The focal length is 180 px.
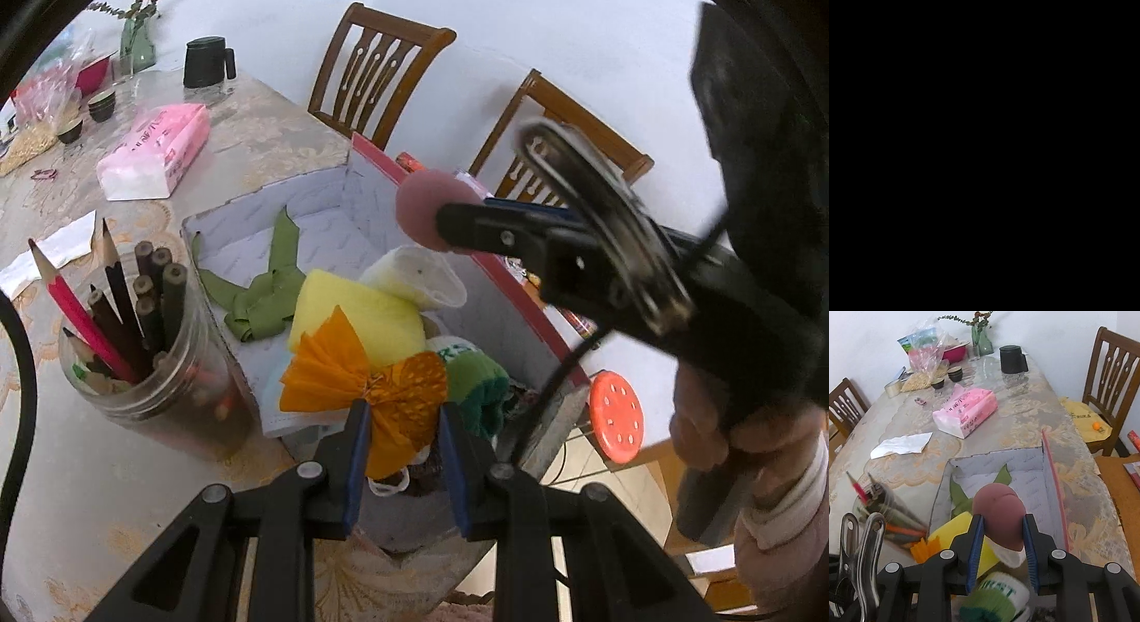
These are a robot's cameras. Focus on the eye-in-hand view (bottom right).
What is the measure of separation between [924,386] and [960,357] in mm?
333

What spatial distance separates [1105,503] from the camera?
247 millimetres

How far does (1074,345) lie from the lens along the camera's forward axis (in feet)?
3.068

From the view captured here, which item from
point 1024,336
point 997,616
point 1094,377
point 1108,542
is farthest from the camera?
point 1024,336

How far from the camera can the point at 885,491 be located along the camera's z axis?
0.171 metres

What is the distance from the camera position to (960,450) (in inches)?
15.79

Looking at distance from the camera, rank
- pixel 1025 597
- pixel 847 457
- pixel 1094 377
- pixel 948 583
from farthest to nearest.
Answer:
pixel 1094 377, pixel 847 457, pixel 1025 597, pixel 948 583

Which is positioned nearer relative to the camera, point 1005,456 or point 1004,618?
point 1004,618

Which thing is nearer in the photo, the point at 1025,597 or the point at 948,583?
the point at 948,583

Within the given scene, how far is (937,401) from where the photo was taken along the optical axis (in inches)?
23.77

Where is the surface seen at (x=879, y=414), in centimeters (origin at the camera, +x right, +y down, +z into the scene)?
(-45.6, -22.2, 67.4)

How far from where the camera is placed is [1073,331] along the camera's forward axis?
0.859 m

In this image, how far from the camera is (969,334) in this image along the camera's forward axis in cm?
91.1

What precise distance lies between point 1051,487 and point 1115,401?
0.799m

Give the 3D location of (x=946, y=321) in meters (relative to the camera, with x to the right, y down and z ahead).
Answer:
(-0.255, -0.871, 0.841)

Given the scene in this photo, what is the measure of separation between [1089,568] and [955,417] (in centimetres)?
37.5

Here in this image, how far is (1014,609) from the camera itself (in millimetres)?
124

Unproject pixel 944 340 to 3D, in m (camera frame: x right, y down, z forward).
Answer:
(-0.188, -0.544, 0.647)

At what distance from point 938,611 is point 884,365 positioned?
1.492 metres

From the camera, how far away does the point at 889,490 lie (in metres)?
0.181

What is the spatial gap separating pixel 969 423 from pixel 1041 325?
990mm

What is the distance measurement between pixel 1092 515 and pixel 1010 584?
0.583 ft

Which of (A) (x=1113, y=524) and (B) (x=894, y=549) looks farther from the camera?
(B) (x=894, y=549)
